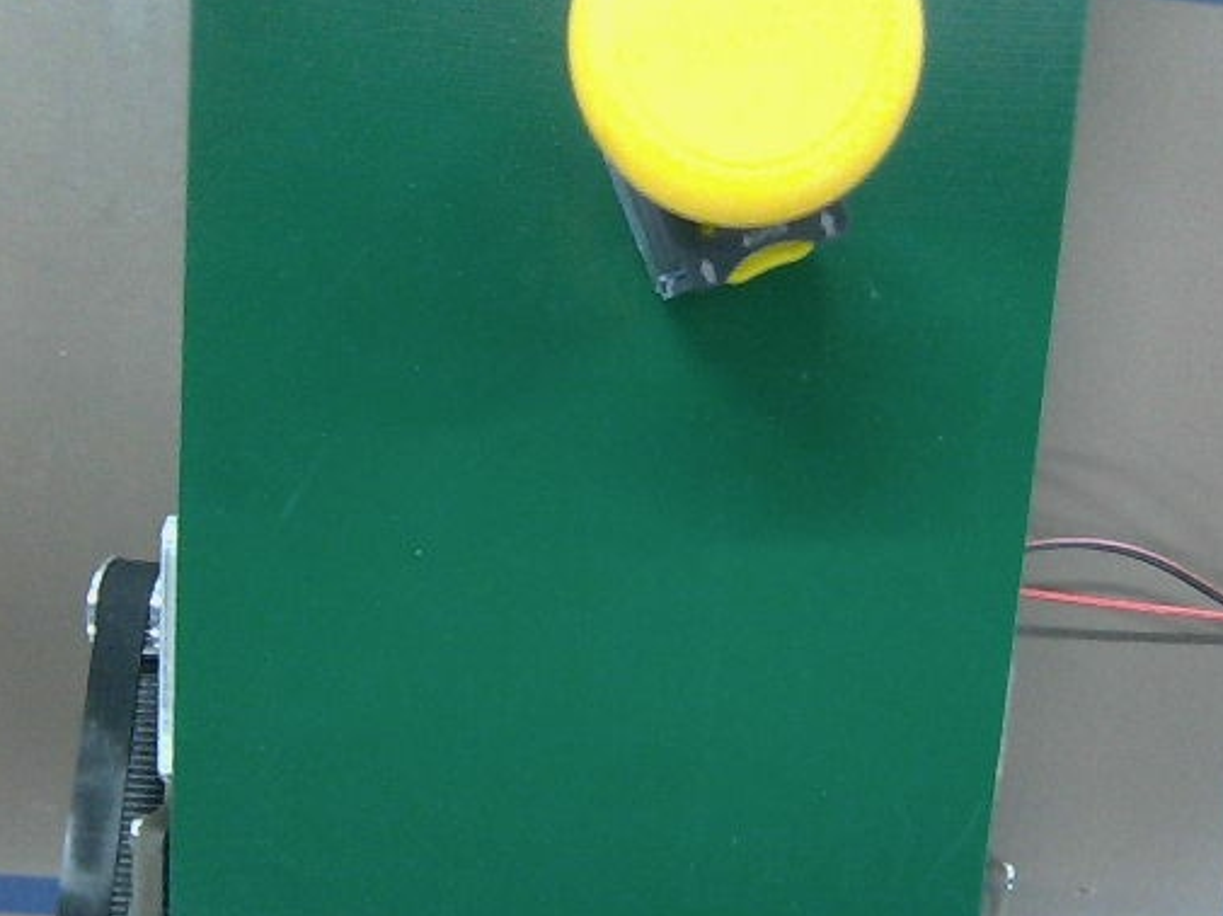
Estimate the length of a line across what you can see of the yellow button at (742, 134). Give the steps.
Real size ≈ 3.7 cm
Opposite edges: (592, 134), (899, 134)
Apparent size = 899 − 592 = 307 px
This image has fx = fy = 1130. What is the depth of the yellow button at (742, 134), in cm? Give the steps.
Distance from the camera = focal length × real size / apparent size = 1130 × 3.7 / 307 = 13.6 cm
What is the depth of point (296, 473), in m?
0.193
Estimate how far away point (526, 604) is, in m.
0.199
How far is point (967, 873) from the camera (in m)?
0.206
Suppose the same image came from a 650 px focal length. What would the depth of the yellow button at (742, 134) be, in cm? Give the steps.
Distance from the camera = focal length × real size / apparent size = 650 × 3.7 / 307 = 7.8 cm
